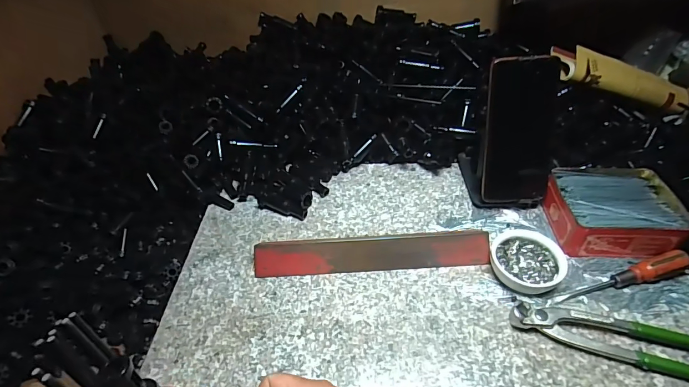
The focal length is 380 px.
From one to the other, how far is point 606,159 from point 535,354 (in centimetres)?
30.7

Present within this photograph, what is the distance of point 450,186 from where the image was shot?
1.726 feet

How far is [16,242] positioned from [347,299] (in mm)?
370

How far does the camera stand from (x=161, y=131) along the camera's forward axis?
1.808 ft

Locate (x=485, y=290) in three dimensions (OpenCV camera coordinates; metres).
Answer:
(0.148, 0.102, 0.403)

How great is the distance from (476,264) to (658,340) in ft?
0.558

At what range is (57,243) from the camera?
44.3 cm

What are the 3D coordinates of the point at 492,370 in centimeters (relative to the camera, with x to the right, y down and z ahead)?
(13.3, 15.8, 34.3)

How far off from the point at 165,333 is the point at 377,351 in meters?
0.212

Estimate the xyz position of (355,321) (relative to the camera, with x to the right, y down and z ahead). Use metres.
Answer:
(0.011, 0.129, 0.382)

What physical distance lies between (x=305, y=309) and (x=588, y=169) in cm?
38.0

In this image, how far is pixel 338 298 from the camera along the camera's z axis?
0.402 meters

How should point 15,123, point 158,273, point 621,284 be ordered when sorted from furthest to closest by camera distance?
point 15,123, point 158,273, point 621,284

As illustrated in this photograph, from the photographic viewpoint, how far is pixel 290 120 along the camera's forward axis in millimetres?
561

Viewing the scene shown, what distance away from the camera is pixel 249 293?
0.411 metres

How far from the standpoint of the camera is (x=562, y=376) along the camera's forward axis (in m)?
0.337

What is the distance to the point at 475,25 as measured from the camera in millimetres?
642

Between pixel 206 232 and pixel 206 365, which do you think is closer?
pixel 206 365

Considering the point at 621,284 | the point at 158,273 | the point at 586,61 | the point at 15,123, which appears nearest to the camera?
the point at 621,284

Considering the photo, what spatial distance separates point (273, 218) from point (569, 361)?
35.0 cm

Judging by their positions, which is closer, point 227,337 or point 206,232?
point 227,337

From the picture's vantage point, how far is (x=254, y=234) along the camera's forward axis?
473mm
